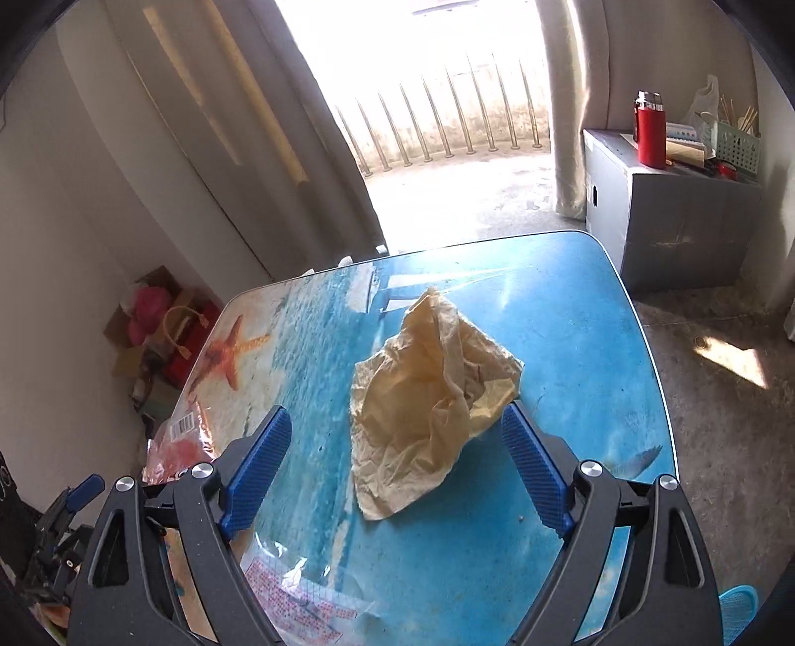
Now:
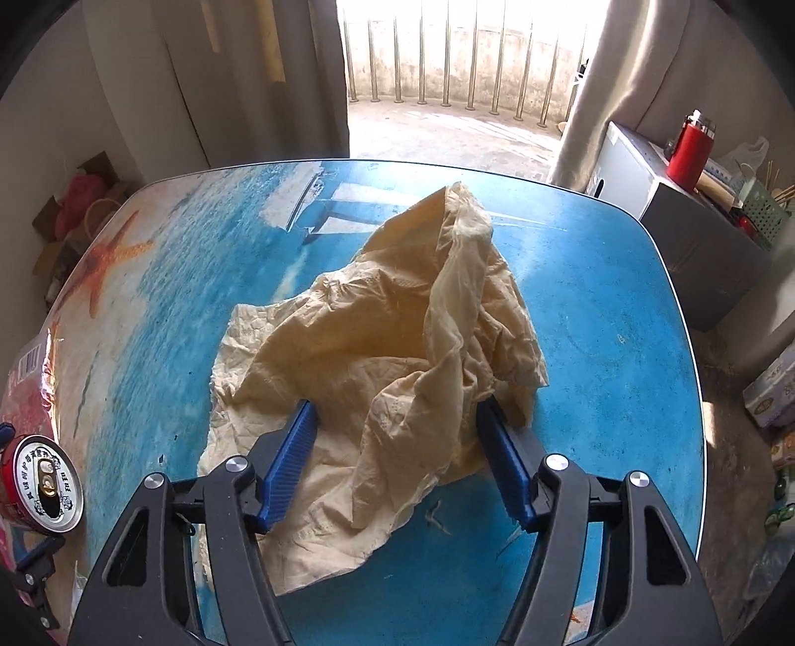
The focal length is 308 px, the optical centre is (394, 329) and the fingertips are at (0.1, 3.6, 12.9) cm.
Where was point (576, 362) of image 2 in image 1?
[540, 343]
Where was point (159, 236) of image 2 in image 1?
[273, 330]
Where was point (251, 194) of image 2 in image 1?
[334, 293]
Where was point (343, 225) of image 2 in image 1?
[399, 303]
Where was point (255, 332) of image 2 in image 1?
[366, 377]
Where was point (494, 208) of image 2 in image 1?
[483, 267]
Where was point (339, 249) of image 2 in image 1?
[399, 319]
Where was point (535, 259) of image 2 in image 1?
[511, 293]
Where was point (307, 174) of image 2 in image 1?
[366, 273]
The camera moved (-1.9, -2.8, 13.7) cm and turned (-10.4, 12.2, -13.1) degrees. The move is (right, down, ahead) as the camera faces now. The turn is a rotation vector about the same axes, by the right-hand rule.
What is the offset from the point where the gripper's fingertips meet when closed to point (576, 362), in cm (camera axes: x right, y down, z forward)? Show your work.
In image 1: (540, 343)
Lens distortion: large, but it mostly cancels out here
With the camera's turn undone = (540, 343) rotated by (10.4, -12.2, 13.1) degrees = (466, 312)
Disparity in x = 466 - 576 = -110 px
Pixels from centre = 466 - 394 = 72 px
Depth = (focal length * move right - pixels from centre * move ahead) / disparity = (308 * (-1.9) - 72 * 13.7) / (-110) = (-585.2 - 986.4) / (-110) = -1571.6 / (-110) = 14.3 cm
Right of the camera ~ 9.8 cm
Down from the camera ~ 1.8 cm
From the fingertips = (right, down, depth) - fingertips = (9.8, 1.8, 14.3) - (0.1, 3.6, 12.9) = (9.7, -1.8, 1.4) cm
Between the fingers? no
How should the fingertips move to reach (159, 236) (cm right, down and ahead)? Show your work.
In image 1: (273, 330)
Lens distortion: too large to triangulate
Estimated depth ~ 20.5 cm
Right of the camera ~ -20.9 cm
Down from the camera ~ -8.3 cm
From the fingertips = (right, down, depth) - fingertips = (-20.9, -8.3, 20.5) - (0.1, 3.6, 12.9) = (-21.0, -11.9, 7.6) cm
Between the fingers? no
